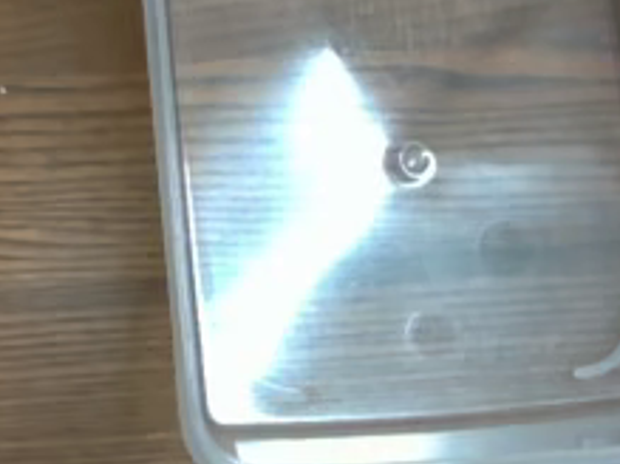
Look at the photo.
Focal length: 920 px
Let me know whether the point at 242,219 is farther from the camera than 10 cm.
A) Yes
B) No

A)

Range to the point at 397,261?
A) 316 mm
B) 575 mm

A)

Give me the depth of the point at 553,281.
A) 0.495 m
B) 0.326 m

B)

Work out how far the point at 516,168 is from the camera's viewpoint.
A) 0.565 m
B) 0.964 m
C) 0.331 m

C)

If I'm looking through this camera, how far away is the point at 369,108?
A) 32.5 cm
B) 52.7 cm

A)

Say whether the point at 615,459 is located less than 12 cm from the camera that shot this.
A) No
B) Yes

A)

